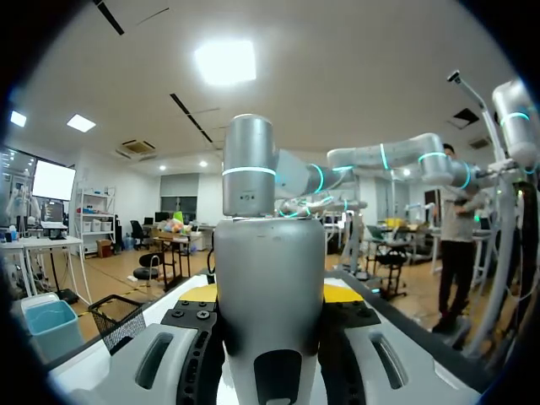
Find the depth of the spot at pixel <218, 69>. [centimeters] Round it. Roughly 142cm
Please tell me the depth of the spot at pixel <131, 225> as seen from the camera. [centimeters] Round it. Roughly 404cm
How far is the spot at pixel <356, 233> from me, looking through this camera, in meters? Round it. Roughly 2.10m
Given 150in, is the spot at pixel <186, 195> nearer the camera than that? No
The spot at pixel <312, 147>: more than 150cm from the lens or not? Yes
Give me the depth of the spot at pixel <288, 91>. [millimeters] Roughly 1977mm
